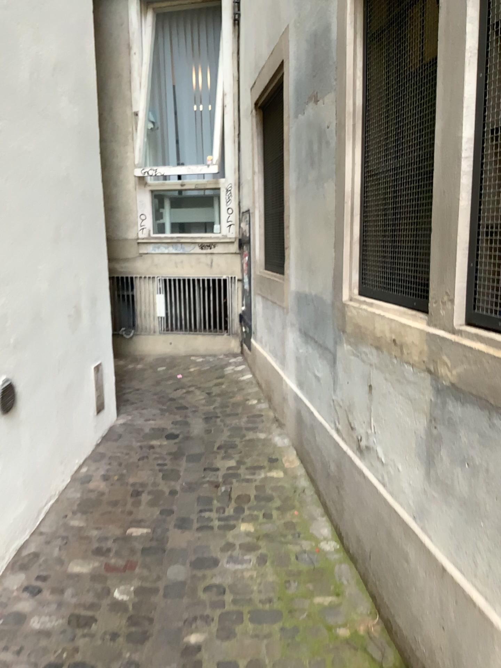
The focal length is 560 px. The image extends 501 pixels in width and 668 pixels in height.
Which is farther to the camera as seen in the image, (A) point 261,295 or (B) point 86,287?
(A) point 261,295

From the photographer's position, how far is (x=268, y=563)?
2.30m

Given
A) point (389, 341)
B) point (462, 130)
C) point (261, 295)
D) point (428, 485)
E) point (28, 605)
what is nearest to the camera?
point (462, 130)

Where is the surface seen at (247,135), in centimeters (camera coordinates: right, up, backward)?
(-1, 154, -452)

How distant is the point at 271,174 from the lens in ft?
13.8

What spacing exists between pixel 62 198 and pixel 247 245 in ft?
6.65

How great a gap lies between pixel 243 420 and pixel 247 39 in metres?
2.99

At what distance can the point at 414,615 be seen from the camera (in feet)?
5.57

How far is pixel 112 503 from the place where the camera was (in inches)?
109

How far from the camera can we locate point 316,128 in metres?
2.67

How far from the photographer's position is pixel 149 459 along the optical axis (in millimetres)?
3248

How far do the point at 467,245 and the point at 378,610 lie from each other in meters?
1.33

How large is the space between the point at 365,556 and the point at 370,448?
0.40 meters

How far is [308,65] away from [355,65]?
2.49ft

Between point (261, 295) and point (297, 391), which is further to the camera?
point (261, 295)

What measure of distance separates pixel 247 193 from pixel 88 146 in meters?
1.53

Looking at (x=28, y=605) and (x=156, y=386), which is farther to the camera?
(x=156, y=386)

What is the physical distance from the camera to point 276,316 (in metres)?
3.90

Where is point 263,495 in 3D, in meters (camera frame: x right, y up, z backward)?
(0.07, -0.85, -2.83)

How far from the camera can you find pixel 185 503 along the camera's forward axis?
277 cm

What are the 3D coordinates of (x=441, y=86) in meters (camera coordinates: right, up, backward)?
(0.51, 0.64, -1.50)

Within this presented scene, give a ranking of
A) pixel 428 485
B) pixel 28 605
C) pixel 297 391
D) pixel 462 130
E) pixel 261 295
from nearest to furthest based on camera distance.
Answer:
pixel 462 130 < pixel 428 485 < pixel 28 605 < pixel 297 391 < pixel 261 295

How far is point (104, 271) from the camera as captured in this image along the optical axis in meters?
3.82
